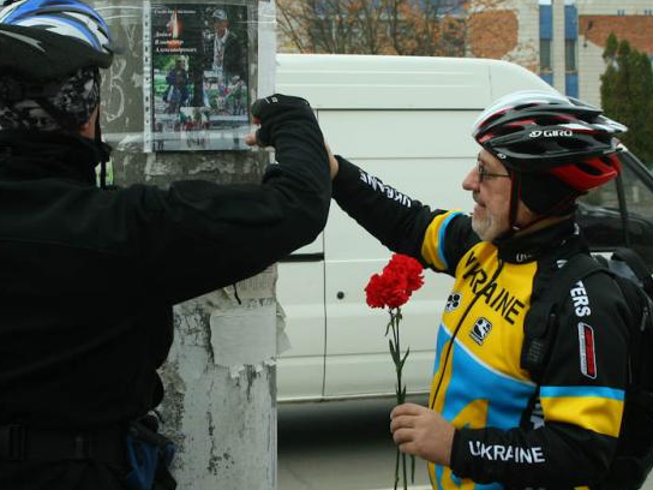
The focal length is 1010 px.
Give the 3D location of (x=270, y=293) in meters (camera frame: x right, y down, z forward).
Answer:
(-0.15, 0.13, 2.69)

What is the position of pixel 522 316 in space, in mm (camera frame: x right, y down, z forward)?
(464, 169, 2393)

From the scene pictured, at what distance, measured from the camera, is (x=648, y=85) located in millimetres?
46406

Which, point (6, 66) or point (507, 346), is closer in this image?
point (6, 66)

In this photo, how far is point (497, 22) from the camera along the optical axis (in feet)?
91.8

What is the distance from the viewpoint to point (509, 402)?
2394mm

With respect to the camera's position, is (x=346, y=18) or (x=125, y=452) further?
(x=346, y=18)

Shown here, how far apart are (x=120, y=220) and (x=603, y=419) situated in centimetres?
115

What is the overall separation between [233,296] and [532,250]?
77 cm

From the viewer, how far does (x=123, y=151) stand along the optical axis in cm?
260

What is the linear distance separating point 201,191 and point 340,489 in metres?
4.83

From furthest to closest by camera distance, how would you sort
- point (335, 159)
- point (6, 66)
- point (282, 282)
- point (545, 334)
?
point (282, 282) → point (335, 159) → point (545, 334) → point (6, 66)

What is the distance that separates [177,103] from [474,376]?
100 centimetres

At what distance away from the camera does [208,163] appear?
2581 mm

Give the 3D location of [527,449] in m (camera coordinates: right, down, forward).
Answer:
(0.44, 0.45, 2.24)

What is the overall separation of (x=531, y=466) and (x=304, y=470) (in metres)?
4.76

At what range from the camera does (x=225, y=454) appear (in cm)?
259

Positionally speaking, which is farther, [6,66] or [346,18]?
[346,18]

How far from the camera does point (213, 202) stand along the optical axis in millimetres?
1887

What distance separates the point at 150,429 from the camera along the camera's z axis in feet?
6.95

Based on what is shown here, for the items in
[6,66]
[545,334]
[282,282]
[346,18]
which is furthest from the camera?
[346,18]

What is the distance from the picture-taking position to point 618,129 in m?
2.54

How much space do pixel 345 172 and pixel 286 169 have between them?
1041 millimetres
